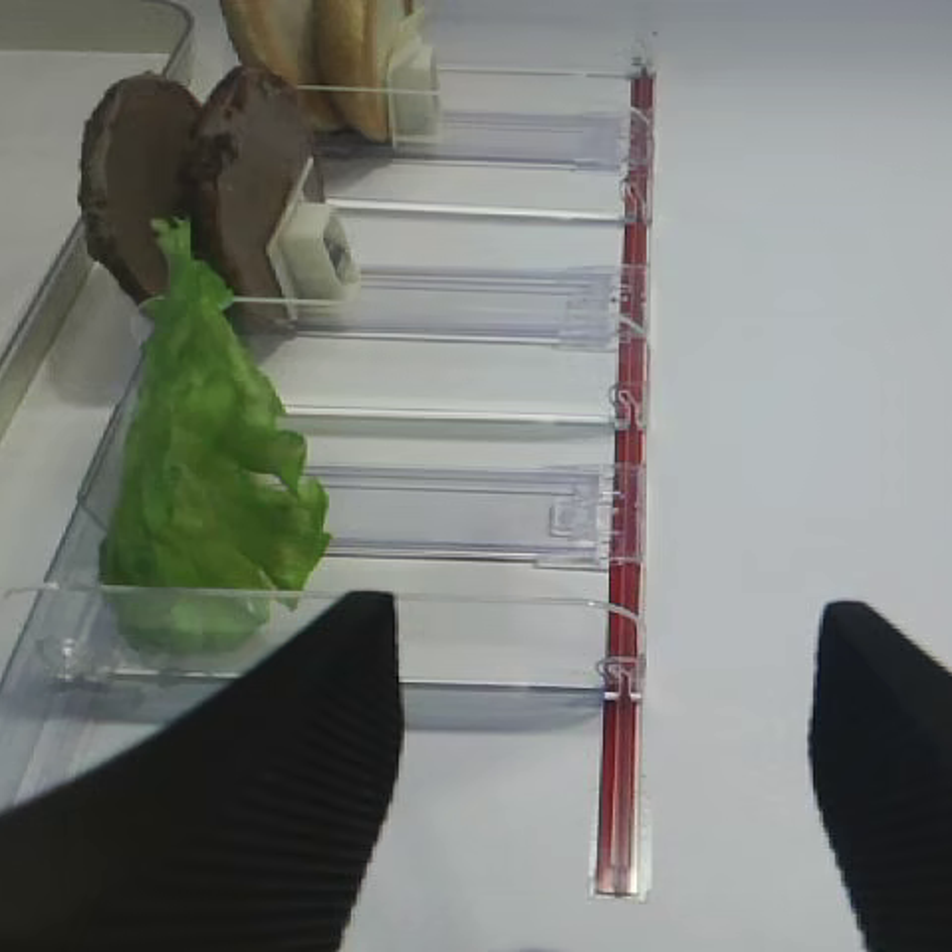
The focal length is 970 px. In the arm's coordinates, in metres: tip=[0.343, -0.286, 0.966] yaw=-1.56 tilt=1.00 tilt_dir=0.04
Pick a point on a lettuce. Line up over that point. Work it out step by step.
Lettuce: at (199, 486)
Spot straight below the gripper: (640, 908)
Offset right in the picture ~ -0.122 m
Offset up in the picture ~ 0.099 m
Picture right, in the arm's axes = (cos(yaw), sin(yaw)) = (cos(-1.56), sin(-1.56)) = (0.011, -1.000)
Picture up, in the arm's axes = (-sin(yaw), cos(yaw)) = (1.000, 0.011)
Move = offset right * picture right + offset up * picture up = -0.122 * (0.011, -1.000) + 0.099 * (1.000, 0.011) = (0.098, 0.123) m
Target = tip + move = (0.343, -0.286) + (0.098, 0.123) = (0.441, -0.163) m
Distance to move = sqrt(0.098**2 + 0.123**2) = 0.157 m
Lined up before the move (within 0.02 m)? 0.157 >= 0.02, so no
